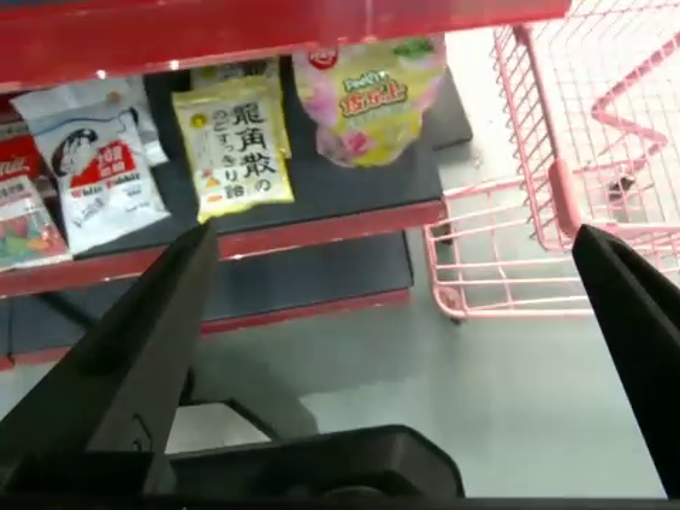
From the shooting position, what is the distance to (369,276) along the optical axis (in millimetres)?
1036

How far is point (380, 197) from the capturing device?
0.665 meters

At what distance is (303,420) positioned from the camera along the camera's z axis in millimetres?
1064

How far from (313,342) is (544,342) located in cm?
54.9

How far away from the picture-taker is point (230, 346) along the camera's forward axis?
3.588ft

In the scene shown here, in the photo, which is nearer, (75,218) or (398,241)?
(75,218)

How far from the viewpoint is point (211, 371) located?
108.4 cm

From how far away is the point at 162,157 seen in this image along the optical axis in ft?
2.142

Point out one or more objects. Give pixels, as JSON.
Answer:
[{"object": "pink wire cart", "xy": [643, 156]}]

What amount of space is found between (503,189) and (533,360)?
437 mm

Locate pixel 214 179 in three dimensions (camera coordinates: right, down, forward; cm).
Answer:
(-17.1, -10.2, 63.5)

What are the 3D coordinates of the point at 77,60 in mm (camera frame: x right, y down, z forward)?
(-142, -105, 254)

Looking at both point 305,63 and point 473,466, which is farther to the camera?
point 473,466

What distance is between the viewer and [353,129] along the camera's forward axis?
23.14 inches

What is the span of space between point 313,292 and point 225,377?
29.4 centimetres

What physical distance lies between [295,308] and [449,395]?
0.413 m

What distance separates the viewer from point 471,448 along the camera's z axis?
1047 mm

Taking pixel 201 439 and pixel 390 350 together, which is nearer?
pixel 201 439
